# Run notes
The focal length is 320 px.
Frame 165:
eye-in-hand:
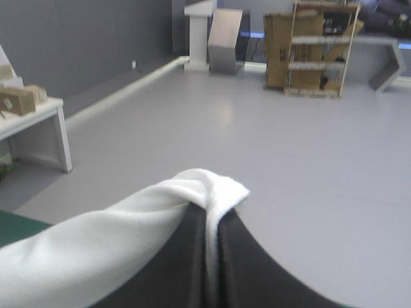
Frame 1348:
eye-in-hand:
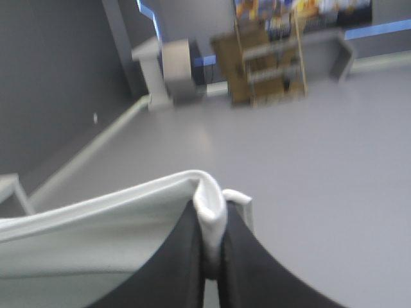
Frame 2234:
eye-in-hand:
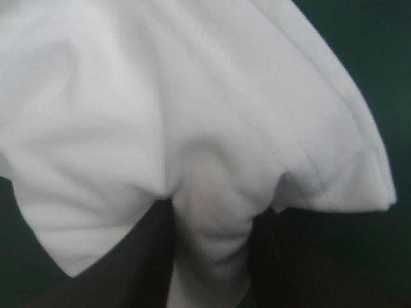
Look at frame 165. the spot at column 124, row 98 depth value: 397 cm.
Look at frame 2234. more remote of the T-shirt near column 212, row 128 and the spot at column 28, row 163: The spot at column 28, row 163.
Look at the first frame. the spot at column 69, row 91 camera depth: 368 cm.
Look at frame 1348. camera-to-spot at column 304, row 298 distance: 6 cm.
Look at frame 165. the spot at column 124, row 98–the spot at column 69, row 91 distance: 63 cm.
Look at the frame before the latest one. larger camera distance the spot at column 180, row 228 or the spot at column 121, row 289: The spot at column 180, row 228.
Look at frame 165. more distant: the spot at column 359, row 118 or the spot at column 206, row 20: The spot at column 206, row 20.
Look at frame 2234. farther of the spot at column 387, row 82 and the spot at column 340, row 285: The spot at column 387, row 82.
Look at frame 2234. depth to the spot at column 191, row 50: 11 cm.
